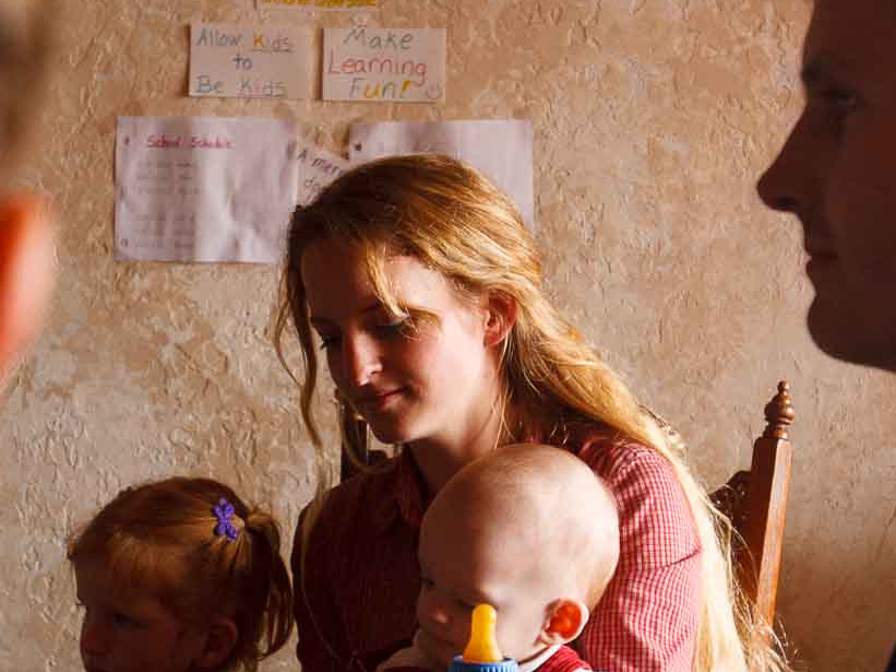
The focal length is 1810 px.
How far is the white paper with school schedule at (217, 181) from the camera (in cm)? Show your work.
Opposite edges: (114, 189), (297, 189)
Real span ≈ 30.9 cm
Apparent span = 297 - 114 = 183 px
Depth = focal length · real span / apparent span = 1810 · 30.9 / 183 = 305.6 cm
